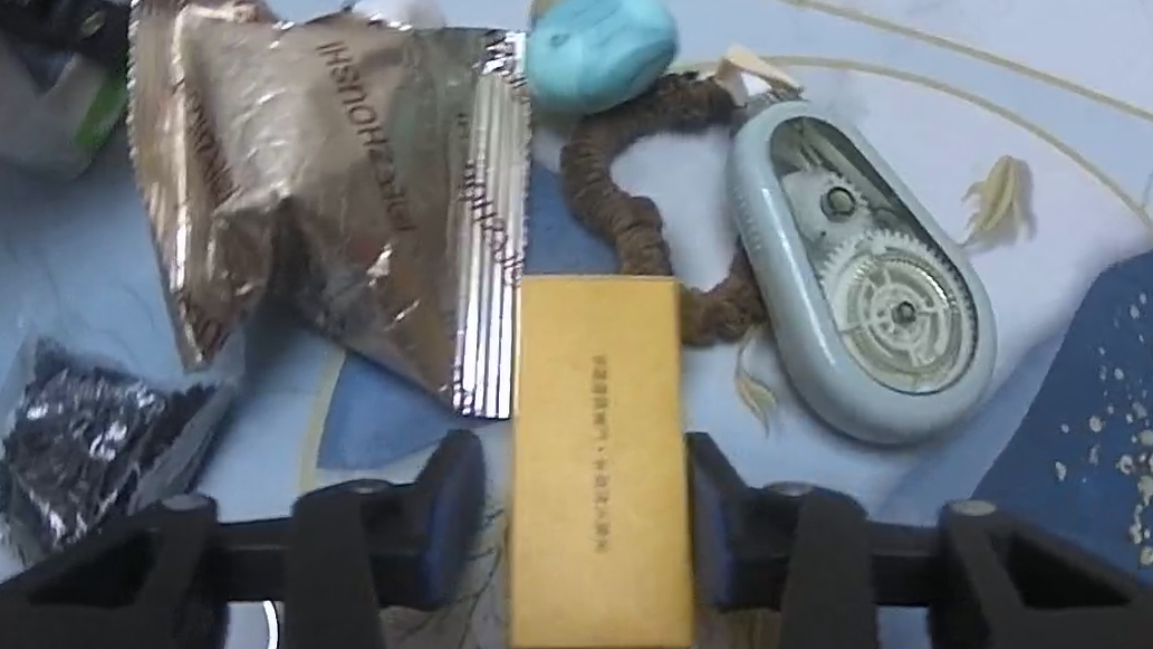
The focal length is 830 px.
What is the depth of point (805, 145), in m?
0.184
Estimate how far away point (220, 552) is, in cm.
8.3
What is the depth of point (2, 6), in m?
0.139
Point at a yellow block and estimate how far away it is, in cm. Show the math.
Position in the image: (598, 523)
Endpoints: (513, 468), (684, 466)
Apparent size = sqrt((684 - 513)**2 + (468 - 466)**2) = 171 px
True size ~ 2.6 cm
Depth = focal length * true size / apparent size = 830 * 2.6 / 171 = 12.6 cm
